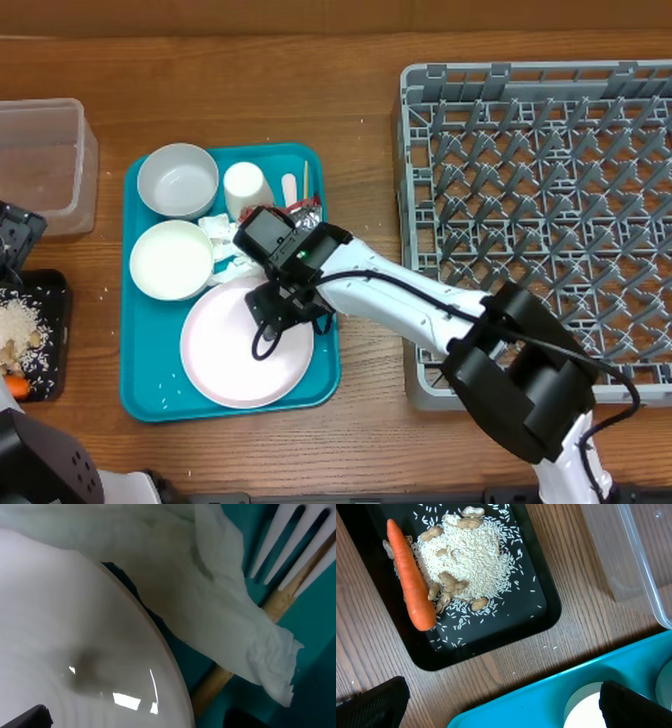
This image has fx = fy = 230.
- Work out how the tool tip must move in its own frame to touch the crumpled napkin near (225, 641).
- right by 3.0 cm, then up by 3.5 cm, then back by 0.1 cm
